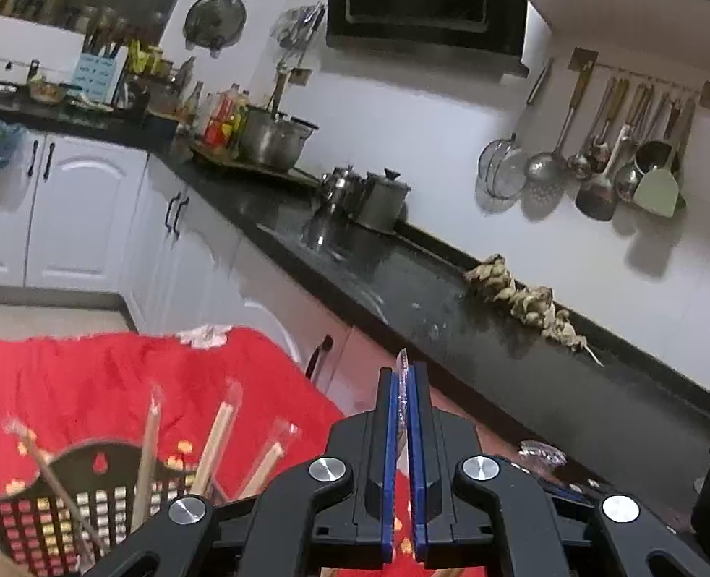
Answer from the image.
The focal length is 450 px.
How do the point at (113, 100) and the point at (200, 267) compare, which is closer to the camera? The point at (200, 267)
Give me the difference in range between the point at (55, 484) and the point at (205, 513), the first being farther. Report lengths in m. 0.141 m
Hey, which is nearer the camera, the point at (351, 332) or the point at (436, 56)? The point at (351, 332)
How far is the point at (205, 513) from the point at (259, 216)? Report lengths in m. 0.896 m
